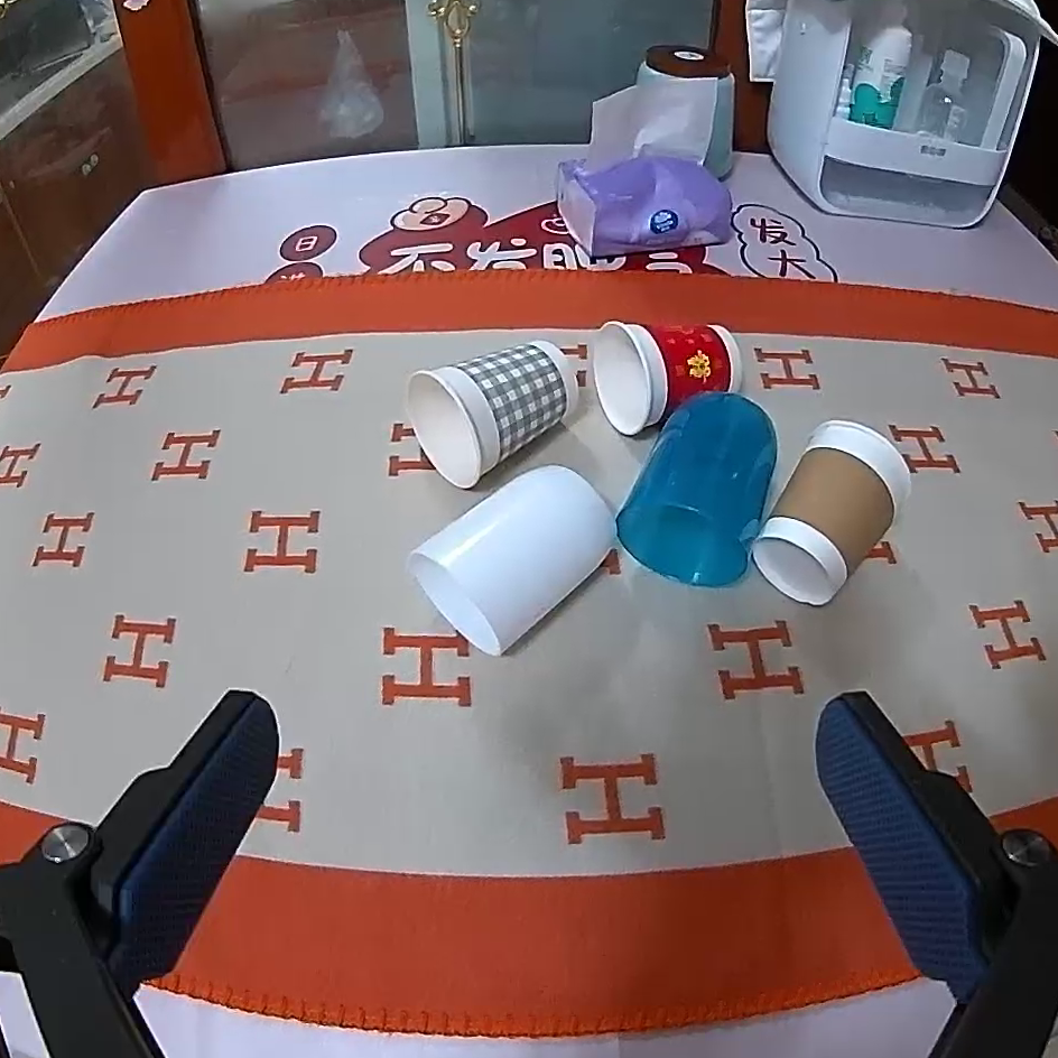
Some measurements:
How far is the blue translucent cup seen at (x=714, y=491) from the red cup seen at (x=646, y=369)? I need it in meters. About 0.092 m.
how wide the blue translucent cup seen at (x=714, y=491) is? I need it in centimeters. 6.7 cm wide.
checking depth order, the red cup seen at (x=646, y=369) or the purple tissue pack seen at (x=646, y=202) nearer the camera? The red cup is closest.
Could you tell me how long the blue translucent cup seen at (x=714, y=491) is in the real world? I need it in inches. It comes to about 4.3 in.
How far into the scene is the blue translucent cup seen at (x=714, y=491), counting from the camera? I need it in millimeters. 337 mm.
